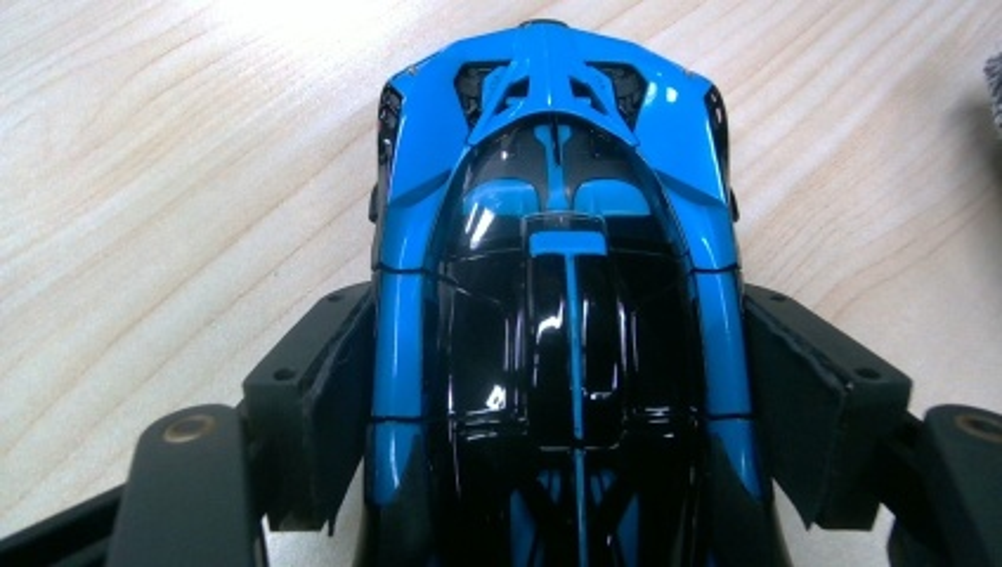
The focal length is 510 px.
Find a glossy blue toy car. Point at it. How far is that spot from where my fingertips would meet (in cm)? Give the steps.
Where the fingertips would meet: at (545, 317), depth ≈ 11.4 cm
Glossy blue toy car: at (561, 421), depth ≈ 7.1 cm
Forward = object depth − fingertip depth = 7.1 − 11.4 = -4.3 cm
Right of the fingertips ≈ -0.1 cm
Down from the fingertips ≈ 1.2 cm
Total distance = √(forward² + right² + down²) = √((-4.3)² + (-0.1)² + 1.2²) = 4.5 cm
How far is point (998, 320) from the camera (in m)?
0.11
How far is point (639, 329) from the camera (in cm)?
7.6
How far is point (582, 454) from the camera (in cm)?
7.1
